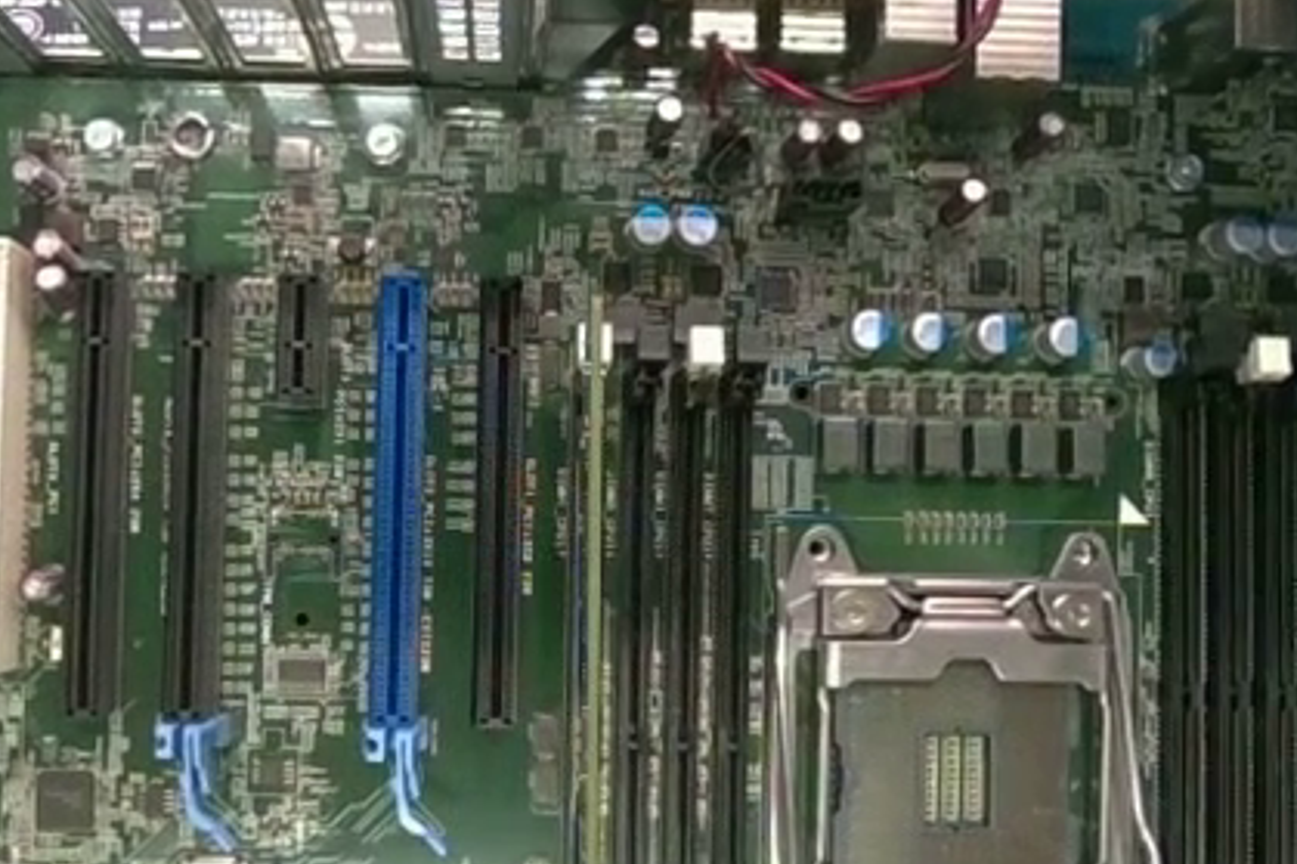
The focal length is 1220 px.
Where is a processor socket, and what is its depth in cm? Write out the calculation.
Location: (954, 797)
Endpoints: (769, 778), (1137, 778)
Size in pixels = 1137 - 769 = 368 px
Physical size ≈ 7.7 cm
Depth = focal length * physical size / size in pixels = 1220 * 7.7 / 368 = 25.5 cm
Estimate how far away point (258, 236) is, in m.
0.255
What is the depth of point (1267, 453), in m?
0.255
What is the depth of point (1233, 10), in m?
0.239
